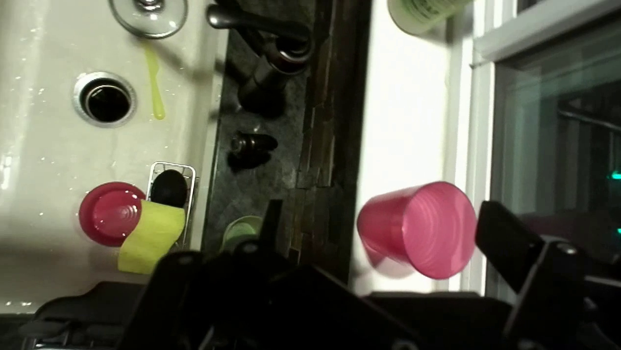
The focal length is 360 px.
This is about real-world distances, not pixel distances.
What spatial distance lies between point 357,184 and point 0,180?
0.668 m

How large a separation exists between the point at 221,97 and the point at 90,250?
0.392m

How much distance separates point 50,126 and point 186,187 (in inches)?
11.89

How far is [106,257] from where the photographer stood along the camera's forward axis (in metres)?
0.683

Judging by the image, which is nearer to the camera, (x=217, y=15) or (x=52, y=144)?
(x=217, y=15)

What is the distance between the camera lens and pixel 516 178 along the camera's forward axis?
0.371 m

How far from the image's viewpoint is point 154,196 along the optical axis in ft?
1.998

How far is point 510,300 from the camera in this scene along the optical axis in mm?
345

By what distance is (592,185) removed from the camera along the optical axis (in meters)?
0.323

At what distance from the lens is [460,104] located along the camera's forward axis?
1.266 feet

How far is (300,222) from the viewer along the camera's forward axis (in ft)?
1.888

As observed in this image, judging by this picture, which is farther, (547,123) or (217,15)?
(547,123)

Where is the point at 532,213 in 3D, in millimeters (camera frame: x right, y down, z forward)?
(227, 39, 367)

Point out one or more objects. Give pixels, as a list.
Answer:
- white window sill [403,121]

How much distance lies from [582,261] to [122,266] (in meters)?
0.604

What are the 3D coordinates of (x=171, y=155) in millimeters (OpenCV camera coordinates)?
(-291, -40, 757)

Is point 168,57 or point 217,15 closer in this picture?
point 217,15

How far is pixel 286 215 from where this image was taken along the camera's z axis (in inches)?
24.20
